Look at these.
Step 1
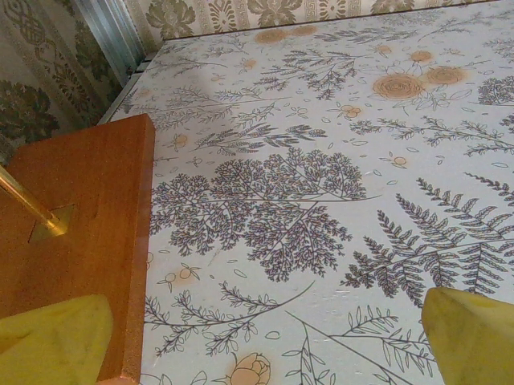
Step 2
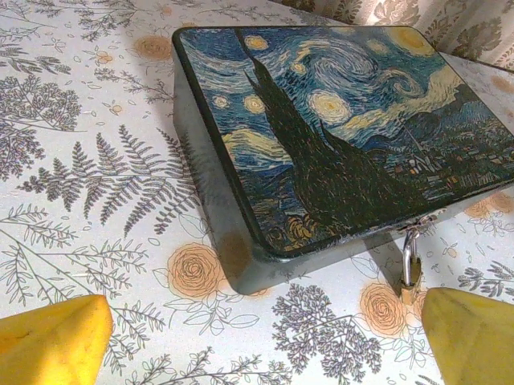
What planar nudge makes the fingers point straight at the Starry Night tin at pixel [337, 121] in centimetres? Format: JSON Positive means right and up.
{"right_cm": 5.0, "up_cm": 2.4}
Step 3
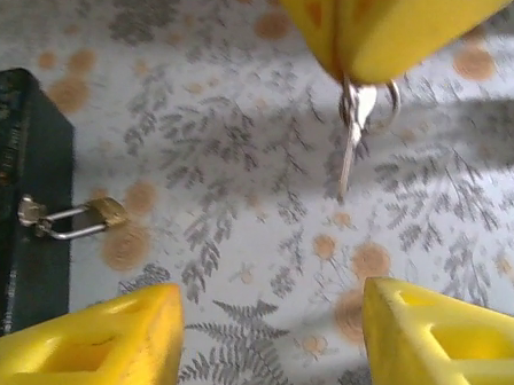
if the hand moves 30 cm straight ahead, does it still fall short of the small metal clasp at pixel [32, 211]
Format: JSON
{"result": false}
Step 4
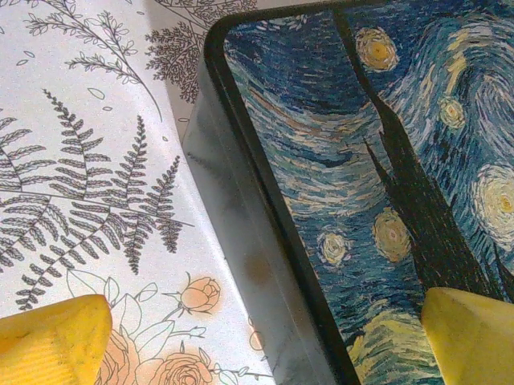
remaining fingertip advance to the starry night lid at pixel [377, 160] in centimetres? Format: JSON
{"result_cm": 2.5}
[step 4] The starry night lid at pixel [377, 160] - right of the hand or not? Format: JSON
{"result": true}
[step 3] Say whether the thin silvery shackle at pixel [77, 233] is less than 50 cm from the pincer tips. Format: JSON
{"result": true}
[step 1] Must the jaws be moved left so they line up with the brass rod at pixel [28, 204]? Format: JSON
{"result": true}
